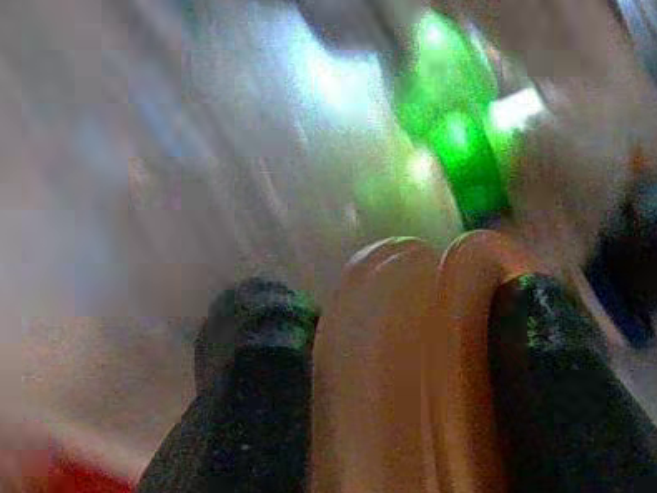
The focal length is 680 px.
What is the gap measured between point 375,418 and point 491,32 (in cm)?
36.3

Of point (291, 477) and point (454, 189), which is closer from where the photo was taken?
point (291, 477)

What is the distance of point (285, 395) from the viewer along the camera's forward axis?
0.219 ft

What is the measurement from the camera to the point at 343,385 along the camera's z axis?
7.7cm

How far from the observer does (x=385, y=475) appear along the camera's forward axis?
6.8 cm

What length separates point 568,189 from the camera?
1.358 ft

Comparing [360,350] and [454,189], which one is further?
[454,189]

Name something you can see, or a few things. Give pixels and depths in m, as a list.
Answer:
- tan container (416, 458): 0.068 m

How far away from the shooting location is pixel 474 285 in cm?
8.5

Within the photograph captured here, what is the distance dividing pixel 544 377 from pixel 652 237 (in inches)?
18.31

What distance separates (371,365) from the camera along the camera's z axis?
78 millimetres

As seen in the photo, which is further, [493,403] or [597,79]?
[597,79]

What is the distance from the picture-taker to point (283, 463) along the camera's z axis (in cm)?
6.0

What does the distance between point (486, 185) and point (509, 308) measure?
343 millimetres

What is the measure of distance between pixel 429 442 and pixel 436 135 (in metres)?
0.38

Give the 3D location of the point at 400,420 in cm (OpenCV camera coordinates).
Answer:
(0.8, 1.9, 7.2)

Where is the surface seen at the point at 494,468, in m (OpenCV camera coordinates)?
(0.017, 0.023, 0.067)

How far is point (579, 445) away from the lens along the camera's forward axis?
2.36 inches
